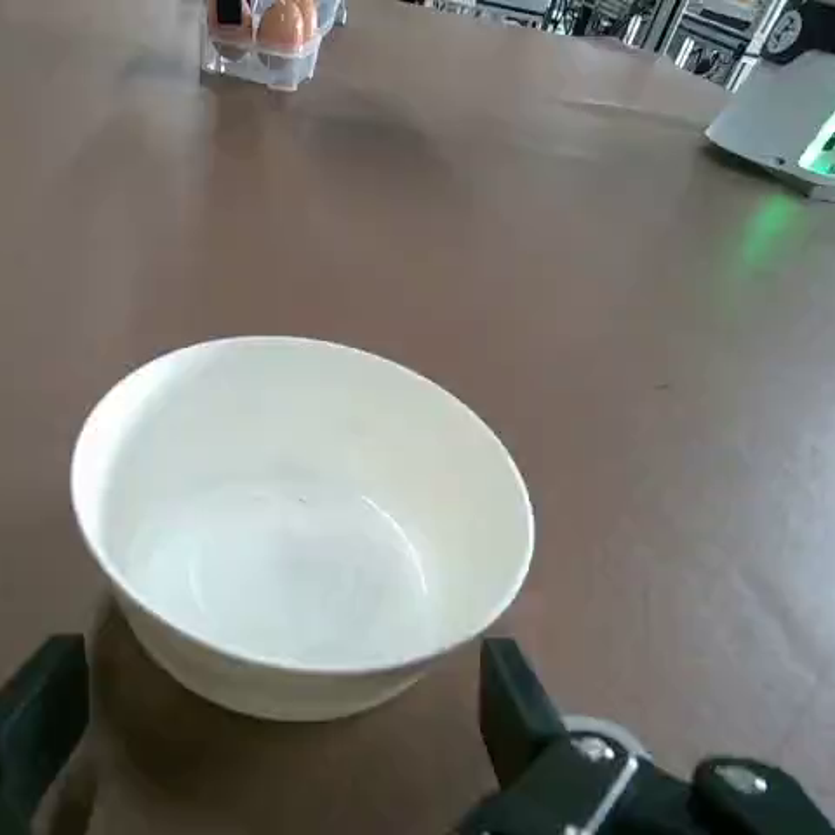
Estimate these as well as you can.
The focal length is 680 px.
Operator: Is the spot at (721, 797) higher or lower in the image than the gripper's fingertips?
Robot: Lower
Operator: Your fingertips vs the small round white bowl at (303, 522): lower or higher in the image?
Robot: Lower
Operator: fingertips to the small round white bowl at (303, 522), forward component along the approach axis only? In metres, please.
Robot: 0.057 metres
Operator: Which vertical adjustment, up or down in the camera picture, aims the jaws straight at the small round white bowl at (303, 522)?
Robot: Up
